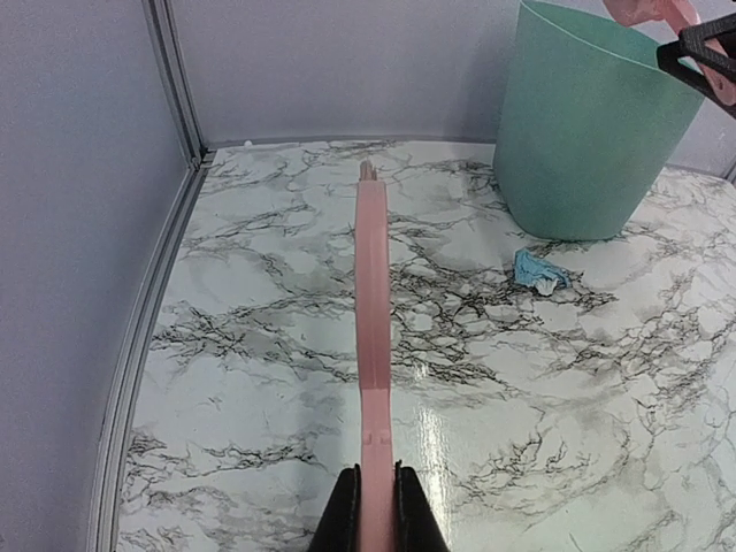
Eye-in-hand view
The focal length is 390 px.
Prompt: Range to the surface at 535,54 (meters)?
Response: 0.337 meters

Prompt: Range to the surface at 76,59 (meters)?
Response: 0.280 meters

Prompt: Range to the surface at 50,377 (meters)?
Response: 0.270 meters

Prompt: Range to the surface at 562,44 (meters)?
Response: 0.289 meters

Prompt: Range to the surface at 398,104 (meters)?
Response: 0.575 meters

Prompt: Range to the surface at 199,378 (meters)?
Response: 0.349 meters

